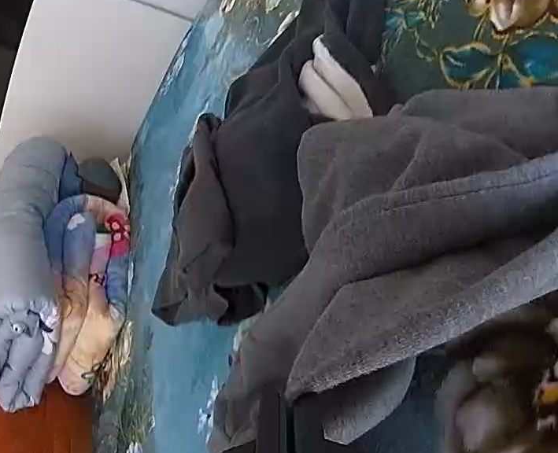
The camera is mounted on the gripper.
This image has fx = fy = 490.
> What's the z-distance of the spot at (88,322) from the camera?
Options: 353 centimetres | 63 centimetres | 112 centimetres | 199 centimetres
112 centimetres
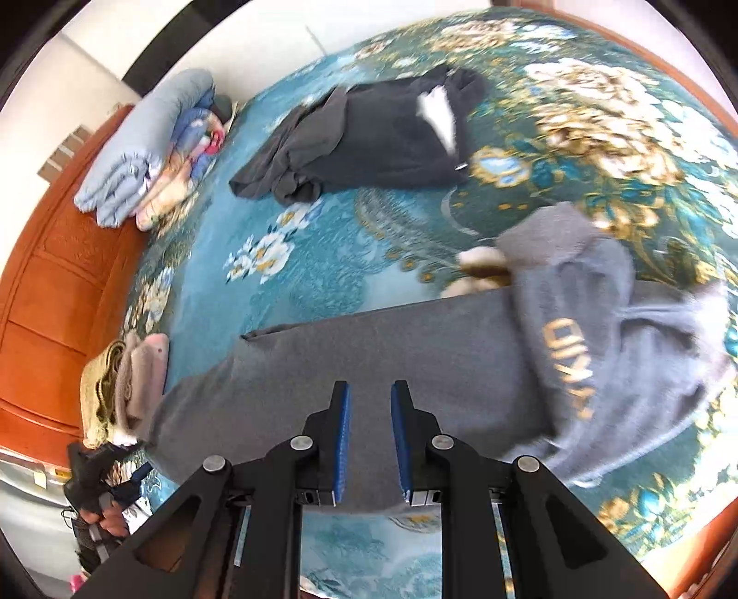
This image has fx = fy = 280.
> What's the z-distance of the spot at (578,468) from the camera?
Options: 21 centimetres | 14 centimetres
14 centimetres
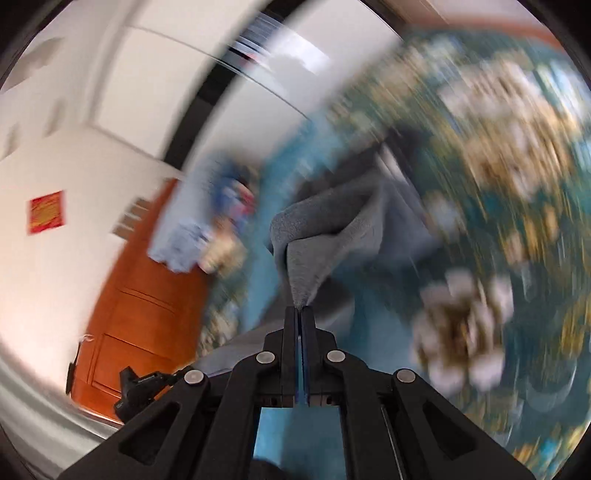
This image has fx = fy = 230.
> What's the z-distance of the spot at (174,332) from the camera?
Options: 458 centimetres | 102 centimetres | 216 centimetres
102 centimetres
